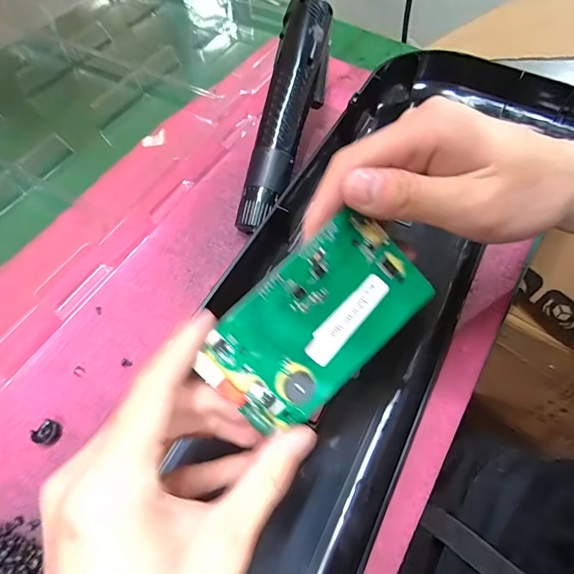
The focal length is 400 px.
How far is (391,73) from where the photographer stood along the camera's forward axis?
37.8 centimetres

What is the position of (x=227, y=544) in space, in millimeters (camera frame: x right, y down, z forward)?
(-21, 92, 144)

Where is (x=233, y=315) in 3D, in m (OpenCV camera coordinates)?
(-0.024, 0.013, 0.185)

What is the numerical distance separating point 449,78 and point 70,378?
406 millimetres

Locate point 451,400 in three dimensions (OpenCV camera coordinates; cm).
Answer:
(10.5, 7.3, 25.8)

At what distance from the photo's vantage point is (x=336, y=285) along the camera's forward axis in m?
0.190

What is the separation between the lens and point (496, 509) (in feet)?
1.242

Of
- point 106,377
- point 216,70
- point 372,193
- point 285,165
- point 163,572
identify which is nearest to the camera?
point 163,572

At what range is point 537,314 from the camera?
21.11 inches

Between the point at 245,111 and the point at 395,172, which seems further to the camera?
the point at 245,111

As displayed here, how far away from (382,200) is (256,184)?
0.502ft

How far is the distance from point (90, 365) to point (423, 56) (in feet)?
1.248

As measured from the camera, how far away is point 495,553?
1.127 feet

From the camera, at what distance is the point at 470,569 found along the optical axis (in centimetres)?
34.2

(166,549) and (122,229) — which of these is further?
(122,229)

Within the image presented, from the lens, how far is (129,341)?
0.276 meters

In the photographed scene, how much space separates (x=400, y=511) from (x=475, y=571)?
0.610ft

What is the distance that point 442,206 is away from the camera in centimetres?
16.9

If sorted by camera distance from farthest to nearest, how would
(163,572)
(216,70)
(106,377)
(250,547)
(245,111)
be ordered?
(216,70) → (245,111) → (106,377) → (250,547) → (163,572)

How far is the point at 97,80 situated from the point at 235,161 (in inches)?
8.03

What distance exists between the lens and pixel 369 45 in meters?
0.465

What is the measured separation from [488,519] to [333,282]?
12.99 inches
